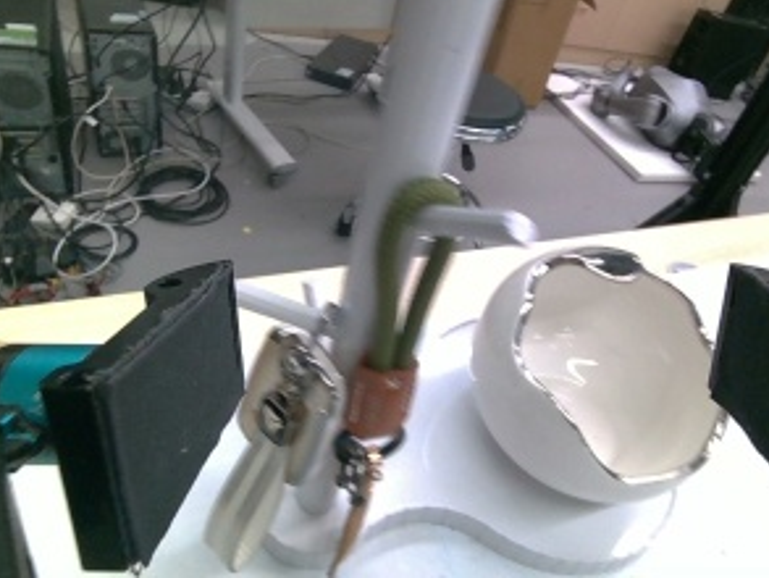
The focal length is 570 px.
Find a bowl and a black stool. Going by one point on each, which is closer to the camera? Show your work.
Bowl: at (597, 369), depth ≈ 34.6 cm
Black stool: at (494, 106), depth ≈ 122.2 cm
Depths: 34.6 < 122.2
Closer to the camera: bowl
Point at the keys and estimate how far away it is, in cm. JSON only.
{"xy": [276, 432], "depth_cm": 20.5}
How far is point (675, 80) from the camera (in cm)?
232.6
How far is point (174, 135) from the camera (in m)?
1.639
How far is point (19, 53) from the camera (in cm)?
113.4
